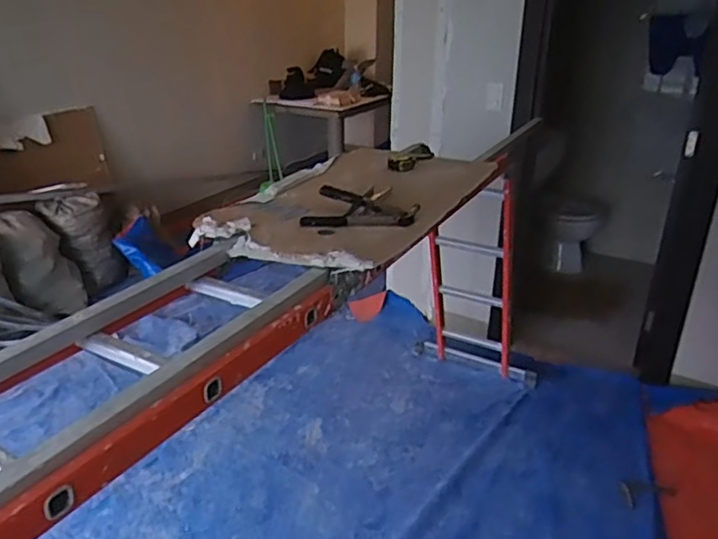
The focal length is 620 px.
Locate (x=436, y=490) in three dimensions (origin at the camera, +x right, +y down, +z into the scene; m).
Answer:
(0.277, 0.793, 2.239)

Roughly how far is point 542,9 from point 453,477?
74.64 inches

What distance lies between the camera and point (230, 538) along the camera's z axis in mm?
2095

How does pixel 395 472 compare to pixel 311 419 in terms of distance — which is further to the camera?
pixel 311 419

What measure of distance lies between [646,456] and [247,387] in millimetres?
1700

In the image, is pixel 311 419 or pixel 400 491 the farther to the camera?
pixel 311 419

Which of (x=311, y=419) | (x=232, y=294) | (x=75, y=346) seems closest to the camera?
(x=75, y=346)

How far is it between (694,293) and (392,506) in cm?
150.9

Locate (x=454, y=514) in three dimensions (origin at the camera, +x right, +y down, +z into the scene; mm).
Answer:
(329, 851, 2166)

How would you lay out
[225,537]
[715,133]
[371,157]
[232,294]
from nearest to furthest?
[232,294]
[371,157]
[225,537]
[715,133]

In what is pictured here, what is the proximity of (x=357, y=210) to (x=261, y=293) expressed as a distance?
391 mm

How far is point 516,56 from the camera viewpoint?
2704 mm

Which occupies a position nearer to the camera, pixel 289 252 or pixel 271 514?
pixel 289 252

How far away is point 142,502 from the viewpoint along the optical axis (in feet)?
7.278

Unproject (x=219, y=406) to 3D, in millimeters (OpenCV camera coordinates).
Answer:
(-630, 616, 2758)

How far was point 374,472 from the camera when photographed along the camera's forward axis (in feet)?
7.719

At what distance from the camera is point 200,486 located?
2322 millimetres

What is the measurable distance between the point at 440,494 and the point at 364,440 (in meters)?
0.412

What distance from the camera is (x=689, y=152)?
254.7 centimetres

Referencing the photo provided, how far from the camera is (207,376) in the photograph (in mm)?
933

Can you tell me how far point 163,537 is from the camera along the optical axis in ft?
6.872

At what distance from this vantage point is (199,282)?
1289mm

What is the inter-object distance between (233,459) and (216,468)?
7.7cm
